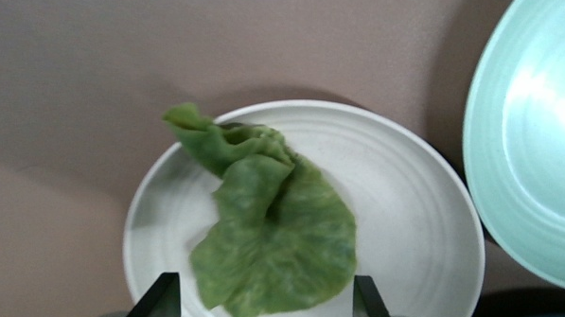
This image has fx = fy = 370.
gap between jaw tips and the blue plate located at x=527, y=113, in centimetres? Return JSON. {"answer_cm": 15.7}
